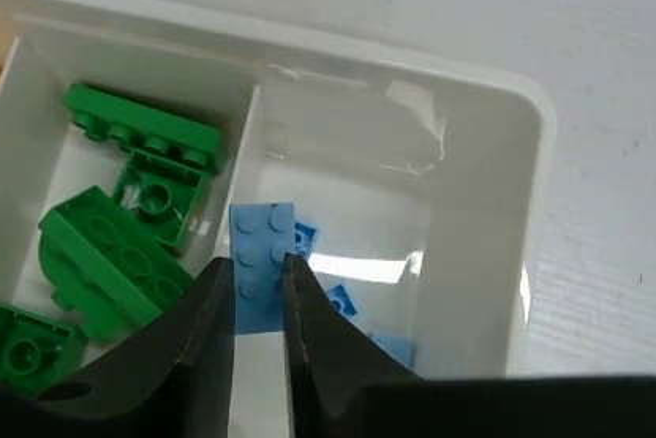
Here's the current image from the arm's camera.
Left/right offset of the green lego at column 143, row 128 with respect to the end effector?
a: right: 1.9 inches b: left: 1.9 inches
b
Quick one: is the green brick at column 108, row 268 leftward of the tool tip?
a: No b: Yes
b
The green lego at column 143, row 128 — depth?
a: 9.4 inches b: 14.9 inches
a
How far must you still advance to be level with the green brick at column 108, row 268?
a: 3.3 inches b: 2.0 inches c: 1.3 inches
c
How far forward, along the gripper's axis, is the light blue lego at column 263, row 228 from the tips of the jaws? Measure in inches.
0.3 inches.
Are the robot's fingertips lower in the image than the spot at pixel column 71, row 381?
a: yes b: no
b
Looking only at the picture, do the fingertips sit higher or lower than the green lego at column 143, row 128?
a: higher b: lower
b
